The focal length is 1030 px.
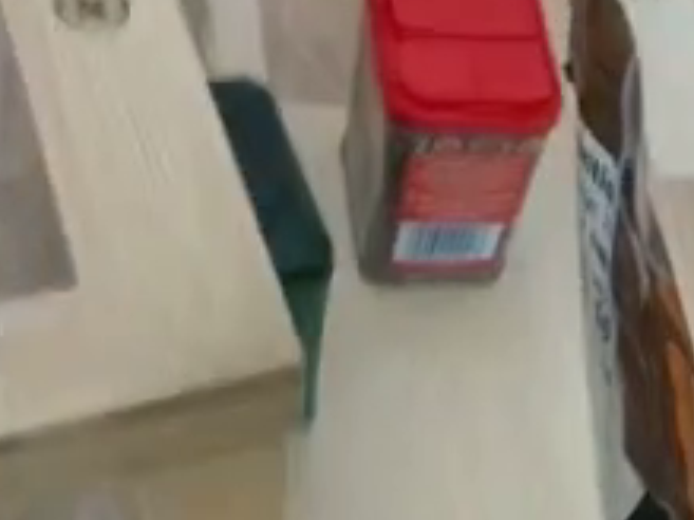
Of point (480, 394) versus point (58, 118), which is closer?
point (58, 118)

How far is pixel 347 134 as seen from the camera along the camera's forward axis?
0.361 metres

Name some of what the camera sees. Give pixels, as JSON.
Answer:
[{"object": "packet", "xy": [619, 258]}]

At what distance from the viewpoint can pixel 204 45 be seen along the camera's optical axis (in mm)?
394

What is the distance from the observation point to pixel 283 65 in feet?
1.291

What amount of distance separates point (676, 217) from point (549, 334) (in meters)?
0.078

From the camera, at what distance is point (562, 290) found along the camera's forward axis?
347mm

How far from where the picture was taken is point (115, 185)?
0.141 m

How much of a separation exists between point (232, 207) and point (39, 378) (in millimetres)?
33

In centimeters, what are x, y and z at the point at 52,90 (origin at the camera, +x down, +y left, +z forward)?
(-2.1, 3.7, 14.8)

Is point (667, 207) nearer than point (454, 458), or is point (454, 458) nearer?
point (454, 458)

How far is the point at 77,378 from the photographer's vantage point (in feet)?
0.409

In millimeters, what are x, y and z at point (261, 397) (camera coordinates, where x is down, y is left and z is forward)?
(17, 10, 133)

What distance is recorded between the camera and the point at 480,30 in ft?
0.938

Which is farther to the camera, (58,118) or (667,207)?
(667,207)

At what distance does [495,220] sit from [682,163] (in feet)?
0.388

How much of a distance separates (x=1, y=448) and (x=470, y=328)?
227 millimetres

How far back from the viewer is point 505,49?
11.17 inches
